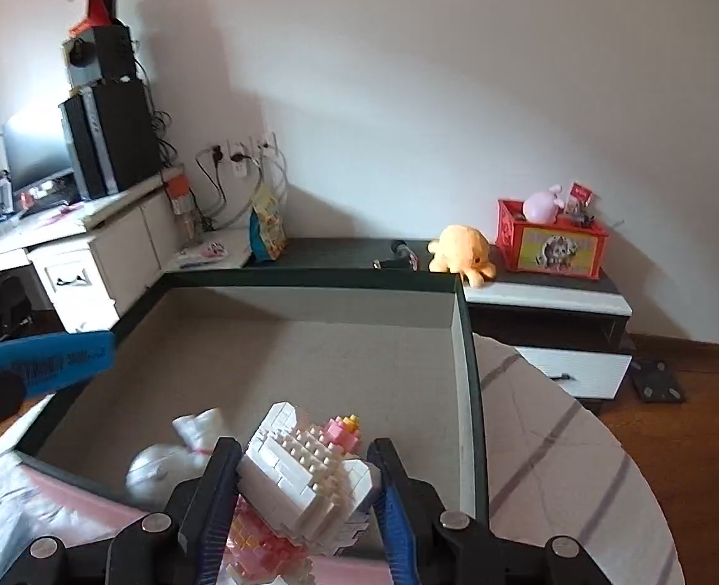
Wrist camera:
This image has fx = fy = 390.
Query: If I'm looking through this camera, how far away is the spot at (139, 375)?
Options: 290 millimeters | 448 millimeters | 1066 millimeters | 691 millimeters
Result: 290 millimeters
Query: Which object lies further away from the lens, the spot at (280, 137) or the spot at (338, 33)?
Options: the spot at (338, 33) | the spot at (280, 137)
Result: the spot at (280, 137)
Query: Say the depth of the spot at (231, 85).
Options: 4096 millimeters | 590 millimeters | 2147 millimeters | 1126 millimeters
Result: 1126 millimeters
